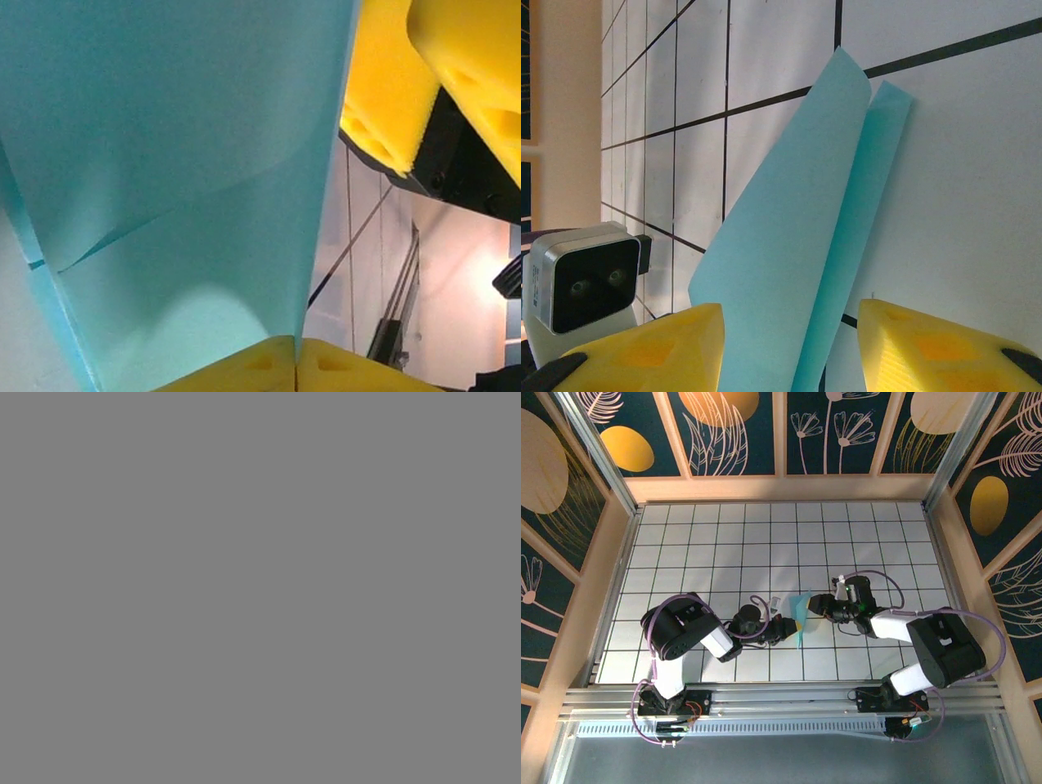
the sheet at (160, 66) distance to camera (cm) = 10
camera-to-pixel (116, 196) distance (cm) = 10
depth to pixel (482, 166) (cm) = 16
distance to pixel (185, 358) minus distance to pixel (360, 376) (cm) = 4
